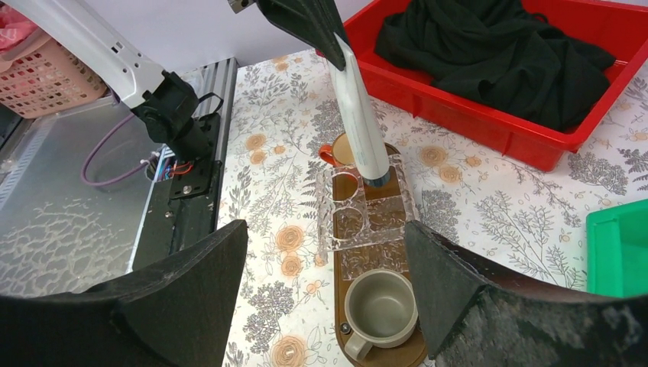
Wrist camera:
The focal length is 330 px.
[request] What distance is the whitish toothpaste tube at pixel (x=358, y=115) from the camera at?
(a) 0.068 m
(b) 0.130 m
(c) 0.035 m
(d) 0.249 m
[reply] (d) 0.249 m
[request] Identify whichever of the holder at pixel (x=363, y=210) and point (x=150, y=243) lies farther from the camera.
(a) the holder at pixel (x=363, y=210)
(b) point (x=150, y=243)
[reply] (b) point (x=150, y=243)
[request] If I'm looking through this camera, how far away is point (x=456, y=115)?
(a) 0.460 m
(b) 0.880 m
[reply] (a) 0.460 m
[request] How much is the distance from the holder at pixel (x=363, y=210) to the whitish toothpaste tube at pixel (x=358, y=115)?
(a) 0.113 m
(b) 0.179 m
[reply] (a) 0.113 m
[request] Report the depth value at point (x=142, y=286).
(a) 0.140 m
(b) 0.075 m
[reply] (b) 0.075 m
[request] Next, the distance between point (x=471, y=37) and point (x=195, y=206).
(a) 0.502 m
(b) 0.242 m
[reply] (a) 0.502 m
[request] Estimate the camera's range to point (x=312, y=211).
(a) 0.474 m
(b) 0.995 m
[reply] (a) 0.474 m
